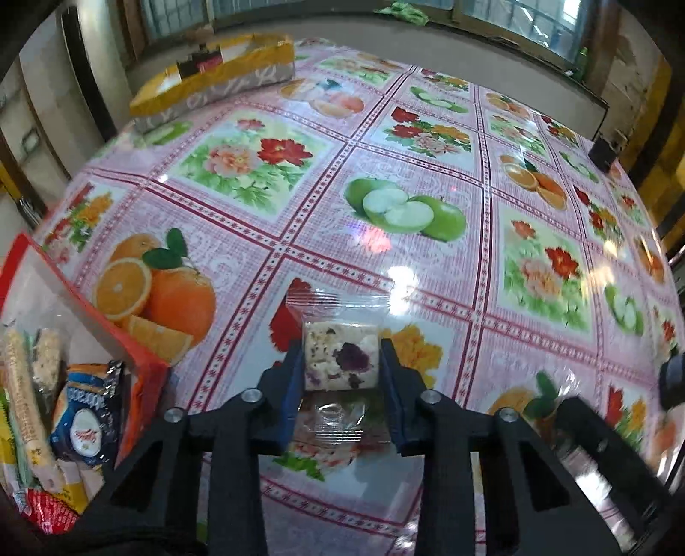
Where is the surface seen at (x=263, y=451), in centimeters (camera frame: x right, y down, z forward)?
(-2.3, 5.0, 6.3)

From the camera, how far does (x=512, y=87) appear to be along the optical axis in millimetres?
549

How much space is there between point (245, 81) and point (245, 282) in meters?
0.214

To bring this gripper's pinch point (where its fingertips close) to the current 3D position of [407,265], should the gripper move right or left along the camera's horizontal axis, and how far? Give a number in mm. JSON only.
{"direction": "right", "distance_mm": 39}

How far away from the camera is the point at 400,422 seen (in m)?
0.071

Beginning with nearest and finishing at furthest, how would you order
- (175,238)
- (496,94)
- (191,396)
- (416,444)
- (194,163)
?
(416,444), (191,396), (175,238), (194,163), (496,94)

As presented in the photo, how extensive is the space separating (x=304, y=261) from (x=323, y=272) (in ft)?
0.043

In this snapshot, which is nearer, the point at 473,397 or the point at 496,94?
the point at 473,397

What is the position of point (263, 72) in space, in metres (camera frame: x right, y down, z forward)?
(-0.076, -0.211, 0.194)

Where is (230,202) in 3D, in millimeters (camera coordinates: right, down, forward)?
(-70, -51, 154)

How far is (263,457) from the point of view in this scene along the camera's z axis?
0.326 feet

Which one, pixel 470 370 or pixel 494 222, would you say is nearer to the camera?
pixel 470 370

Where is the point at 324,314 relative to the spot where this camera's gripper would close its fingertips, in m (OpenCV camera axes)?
(-0.008, -0.019, 0.002)

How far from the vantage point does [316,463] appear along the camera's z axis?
0.324ft

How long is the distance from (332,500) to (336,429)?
3.7cm

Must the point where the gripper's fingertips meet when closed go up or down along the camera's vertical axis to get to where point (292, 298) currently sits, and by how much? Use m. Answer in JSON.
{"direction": "up", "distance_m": 0.026}

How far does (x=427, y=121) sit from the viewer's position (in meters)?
0.238

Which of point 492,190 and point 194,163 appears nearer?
point 194,163

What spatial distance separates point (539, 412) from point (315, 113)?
286mm

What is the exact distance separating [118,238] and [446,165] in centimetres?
25.6

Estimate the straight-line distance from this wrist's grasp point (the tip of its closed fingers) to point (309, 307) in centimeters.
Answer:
2.7

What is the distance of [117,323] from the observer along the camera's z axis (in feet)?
0.355

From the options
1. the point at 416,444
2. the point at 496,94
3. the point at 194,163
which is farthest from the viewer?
the point at 496,94

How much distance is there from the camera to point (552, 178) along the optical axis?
209 mm

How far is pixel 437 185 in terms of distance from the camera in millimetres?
183

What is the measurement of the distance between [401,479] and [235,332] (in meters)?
0.110

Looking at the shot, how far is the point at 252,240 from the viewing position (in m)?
0.149
